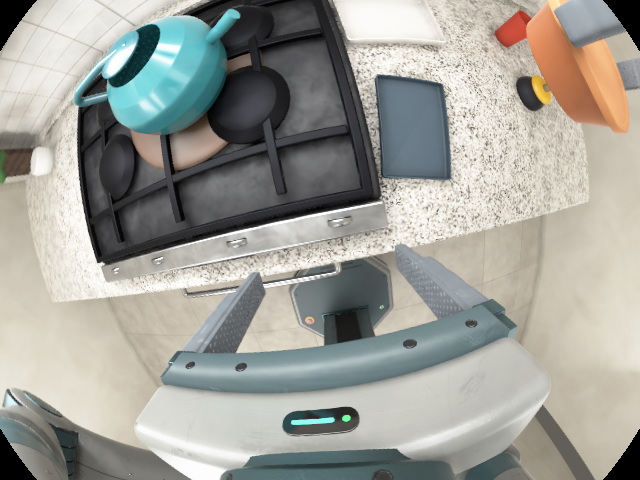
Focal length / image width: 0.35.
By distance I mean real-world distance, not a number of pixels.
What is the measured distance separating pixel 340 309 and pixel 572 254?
189.9cm

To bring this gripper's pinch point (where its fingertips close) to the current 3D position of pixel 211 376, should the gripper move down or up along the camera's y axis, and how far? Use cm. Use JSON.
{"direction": "down", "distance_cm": 2.0}

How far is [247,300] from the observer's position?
16.6 centimetres

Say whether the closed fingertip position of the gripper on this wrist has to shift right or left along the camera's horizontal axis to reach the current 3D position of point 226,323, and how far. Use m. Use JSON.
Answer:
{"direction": "left", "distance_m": 0.067}

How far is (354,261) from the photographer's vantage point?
1096mm

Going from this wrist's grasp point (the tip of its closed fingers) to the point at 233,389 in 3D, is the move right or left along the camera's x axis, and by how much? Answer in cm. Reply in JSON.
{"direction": "left", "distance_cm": 3.6}

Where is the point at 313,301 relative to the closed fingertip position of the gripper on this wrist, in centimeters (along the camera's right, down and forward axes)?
(-4.2, 29.6, 94.6)

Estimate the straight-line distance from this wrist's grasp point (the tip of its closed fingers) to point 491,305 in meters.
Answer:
0.15

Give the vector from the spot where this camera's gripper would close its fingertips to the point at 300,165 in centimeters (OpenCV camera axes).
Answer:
(-3.9, -14.9, 14.1)

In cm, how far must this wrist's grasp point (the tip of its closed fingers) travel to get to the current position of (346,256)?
21.8

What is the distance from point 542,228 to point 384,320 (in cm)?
165.6

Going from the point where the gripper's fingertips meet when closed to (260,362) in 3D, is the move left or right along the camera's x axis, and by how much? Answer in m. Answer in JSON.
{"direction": "left", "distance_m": 0.029}

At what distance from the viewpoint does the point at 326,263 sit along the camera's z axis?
1.398 ft

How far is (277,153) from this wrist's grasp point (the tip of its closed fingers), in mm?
209

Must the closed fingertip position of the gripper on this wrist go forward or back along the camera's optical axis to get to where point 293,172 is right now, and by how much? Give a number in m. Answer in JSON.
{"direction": "forward", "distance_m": 0.144}

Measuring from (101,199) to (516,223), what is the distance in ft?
7.50

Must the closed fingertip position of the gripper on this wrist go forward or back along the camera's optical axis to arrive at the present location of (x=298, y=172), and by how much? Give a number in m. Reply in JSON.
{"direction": "forward", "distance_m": 0.144}

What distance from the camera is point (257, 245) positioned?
0.37 meters

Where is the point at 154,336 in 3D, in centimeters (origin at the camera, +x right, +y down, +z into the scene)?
(-158.8, 92.6, 159.5)

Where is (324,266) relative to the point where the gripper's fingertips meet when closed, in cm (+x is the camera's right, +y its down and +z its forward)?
(1.5, 10.3, 89.8)
